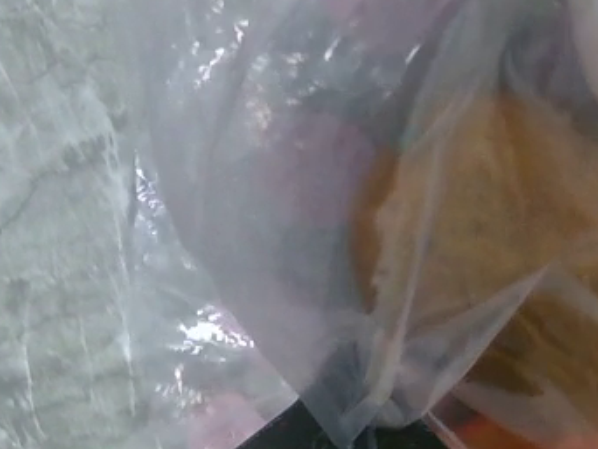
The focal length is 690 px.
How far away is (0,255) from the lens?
0.532ft

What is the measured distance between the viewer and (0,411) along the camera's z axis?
7.43 inches

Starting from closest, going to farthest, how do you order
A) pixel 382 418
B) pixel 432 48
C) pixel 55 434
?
pixel 382 418, pixel 432 48, pixel 55 434

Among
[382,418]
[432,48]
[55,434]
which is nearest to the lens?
[382,418]

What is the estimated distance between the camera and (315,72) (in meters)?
0.13

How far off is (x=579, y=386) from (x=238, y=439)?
0.10 meters

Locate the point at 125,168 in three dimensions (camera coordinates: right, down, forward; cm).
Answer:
(-3.5, -1.1, 14.8)

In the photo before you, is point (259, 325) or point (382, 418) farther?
point (259, 325)

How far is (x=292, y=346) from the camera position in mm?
161

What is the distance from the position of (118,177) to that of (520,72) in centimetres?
8.4

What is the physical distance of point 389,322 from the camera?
0.454ft

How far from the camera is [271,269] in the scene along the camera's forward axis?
0.505 ft

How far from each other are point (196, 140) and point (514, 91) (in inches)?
2.50

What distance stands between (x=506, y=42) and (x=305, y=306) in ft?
0.23

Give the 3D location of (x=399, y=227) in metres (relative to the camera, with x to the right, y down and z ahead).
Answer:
(0.020, 0.001, 0.135)

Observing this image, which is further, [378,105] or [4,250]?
[4,250]

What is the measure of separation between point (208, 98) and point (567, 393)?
0.303ft

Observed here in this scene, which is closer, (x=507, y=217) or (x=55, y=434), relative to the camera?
(x=507, y=217)

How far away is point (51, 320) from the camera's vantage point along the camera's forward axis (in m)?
0.17

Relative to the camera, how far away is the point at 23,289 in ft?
0.55

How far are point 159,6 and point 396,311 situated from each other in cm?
7.2

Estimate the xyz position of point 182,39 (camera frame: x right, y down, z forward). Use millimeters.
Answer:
(-21, -34, 134)

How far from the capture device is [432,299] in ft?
0.44
